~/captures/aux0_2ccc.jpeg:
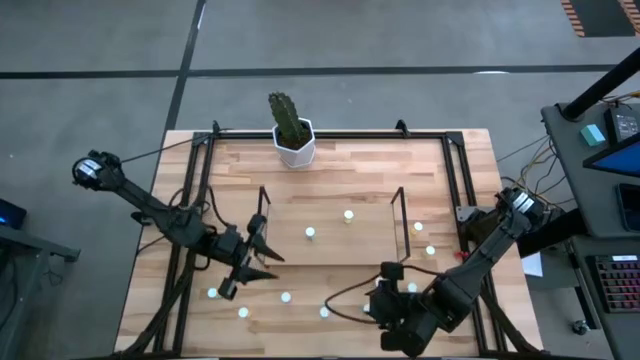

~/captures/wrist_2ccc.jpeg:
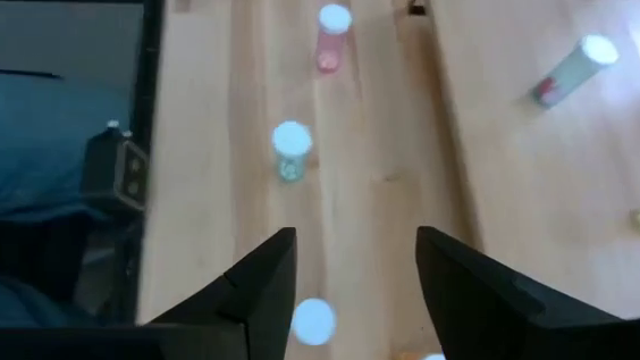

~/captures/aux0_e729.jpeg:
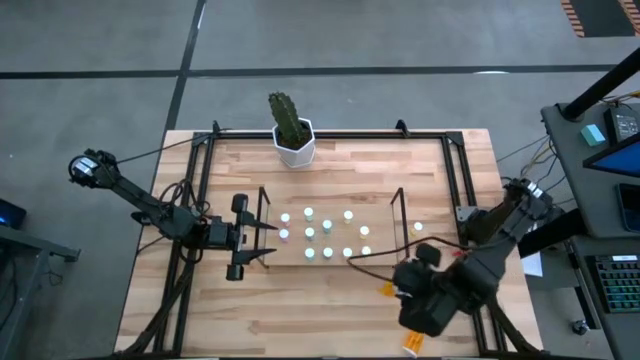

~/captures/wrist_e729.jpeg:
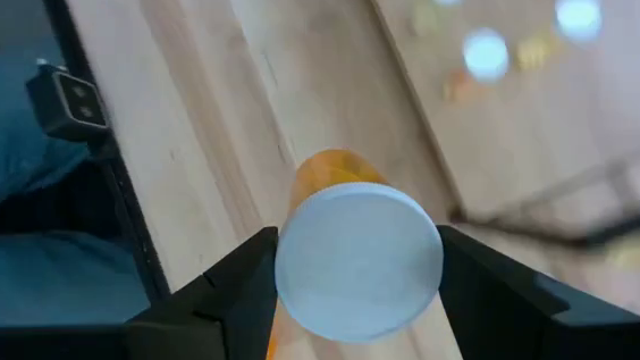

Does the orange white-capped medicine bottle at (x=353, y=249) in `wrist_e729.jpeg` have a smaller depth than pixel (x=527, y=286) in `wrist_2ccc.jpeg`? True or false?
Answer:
False
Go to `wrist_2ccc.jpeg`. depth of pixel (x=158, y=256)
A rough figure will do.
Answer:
28 centimeters
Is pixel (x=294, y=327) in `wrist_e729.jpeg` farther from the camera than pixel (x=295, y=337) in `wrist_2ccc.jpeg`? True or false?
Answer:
True
